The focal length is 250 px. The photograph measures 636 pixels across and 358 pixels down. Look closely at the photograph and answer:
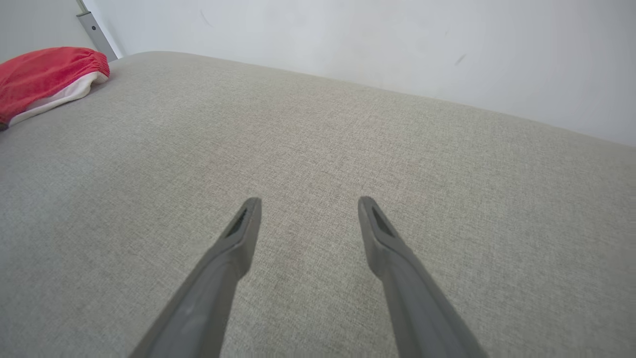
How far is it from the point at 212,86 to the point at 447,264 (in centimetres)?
31.3

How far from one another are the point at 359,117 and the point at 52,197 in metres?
0.279

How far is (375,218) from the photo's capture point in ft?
0.305

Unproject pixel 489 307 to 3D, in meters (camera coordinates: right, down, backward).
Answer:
(0.089, 0.067, -0.121)

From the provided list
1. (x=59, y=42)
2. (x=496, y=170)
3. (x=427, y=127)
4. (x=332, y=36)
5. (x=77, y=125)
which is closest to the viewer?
(x=496, y=170)

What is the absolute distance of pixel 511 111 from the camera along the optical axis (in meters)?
0.374

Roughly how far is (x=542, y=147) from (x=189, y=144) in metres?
0.319

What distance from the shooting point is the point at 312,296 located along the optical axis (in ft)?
0.427

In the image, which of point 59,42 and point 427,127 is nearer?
point 427,127

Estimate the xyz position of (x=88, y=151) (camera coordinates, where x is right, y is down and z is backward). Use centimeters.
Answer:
(-22.0, -2.5, -22.5)

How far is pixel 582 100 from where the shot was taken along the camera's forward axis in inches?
12.49

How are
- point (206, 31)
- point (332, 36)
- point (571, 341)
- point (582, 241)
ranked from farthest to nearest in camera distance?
1. point (206, 31)
2. point (332, 36)
3. point (582, 241)
4. point (571, 341)

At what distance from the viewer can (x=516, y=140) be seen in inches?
8.58

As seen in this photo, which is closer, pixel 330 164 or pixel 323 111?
pixel 330 164

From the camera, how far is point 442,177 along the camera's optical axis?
0.597 feet

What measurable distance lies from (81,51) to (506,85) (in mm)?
629

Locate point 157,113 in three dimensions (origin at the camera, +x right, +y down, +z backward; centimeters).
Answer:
(-17.4, -7.0, -26.2)

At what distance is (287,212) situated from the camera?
16.5cm

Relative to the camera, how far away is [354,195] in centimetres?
17.3

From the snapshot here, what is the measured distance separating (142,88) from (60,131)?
0.340 ft

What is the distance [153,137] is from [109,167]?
45mm

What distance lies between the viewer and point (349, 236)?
0.151 m

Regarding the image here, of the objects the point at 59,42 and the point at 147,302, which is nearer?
the point at 147,302
